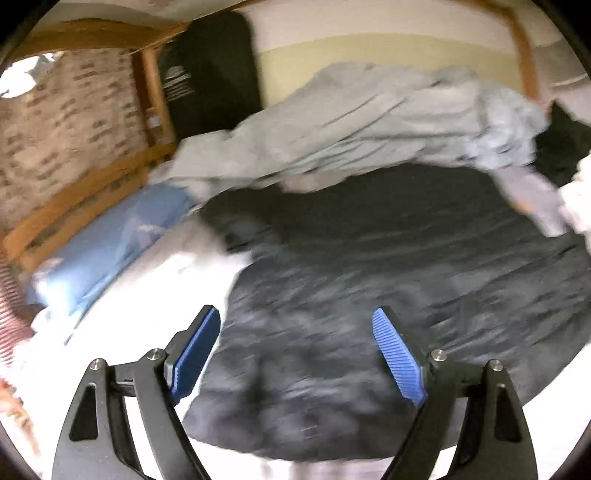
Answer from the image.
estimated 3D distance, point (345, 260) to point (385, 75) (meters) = 0.652
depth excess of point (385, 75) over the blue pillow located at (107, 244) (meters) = 0.138
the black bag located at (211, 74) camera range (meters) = 0.752
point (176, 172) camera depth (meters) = 0.629
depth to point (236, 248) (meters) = 0.391
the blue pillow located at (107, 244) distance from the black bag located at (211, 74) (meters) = 0.854
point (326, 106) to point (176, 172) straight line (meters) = 0.512
